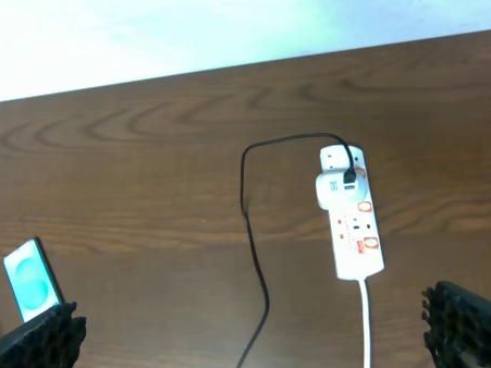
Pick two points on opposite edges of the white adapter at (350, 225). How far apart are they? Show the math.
True size ≈ 20.6 cm
Edge pixels: (335, 146), (360, 278)
Size in the image = √((360 − 335)² + (278 − 146)²) = 134 px
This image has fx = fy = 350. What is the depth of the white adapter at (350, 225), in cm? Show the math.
Distance from the camera = focal length × true size ÷ size in the image = 350 × 20.6 ÷ 134 = 53.8 cm
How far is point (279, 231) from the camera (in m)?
0.559
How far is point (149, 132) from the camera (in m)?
0.677
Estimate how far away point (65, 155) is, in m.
0.696
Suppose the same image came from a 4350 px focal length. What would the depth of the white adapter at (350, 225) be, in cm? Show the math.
Distance from the camera = focal length × true size ÷ size in the image = 4350 × 20.6 ÷ 134 = 668.7 cm
